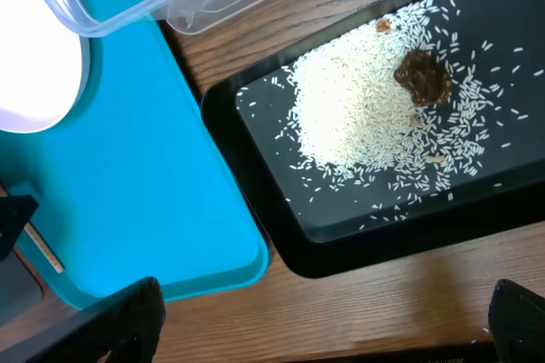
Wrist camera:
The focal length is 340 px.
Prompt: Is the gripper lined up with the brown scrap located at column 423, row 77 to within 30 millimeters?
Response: Nope.

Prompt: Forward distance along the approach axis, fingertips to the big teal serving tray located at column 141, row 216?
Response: 23.9 centimeters.

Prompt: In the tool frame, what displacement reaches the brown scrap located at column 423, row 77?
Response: Right by 6.8 centimeters, then up by 3.2 centimeters, then forward by 17.3 centimeters.

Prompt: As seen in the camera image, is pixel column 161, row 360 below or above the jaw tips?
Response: Below.

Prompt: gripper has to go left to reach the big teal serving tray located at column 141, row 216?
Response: Yep.

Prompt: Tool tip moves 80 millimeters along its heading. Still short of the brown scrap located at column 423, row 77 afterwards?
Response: Yep.

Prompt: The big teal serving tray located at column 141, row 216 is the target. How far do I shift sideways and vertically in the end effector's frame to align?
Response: Left by 19.8 centimeters, then down by 12.4 centimeters.

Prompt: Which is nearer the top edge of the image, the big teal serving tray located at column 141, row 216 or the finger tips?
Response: The big teal serving tray located at column 141, row 216.

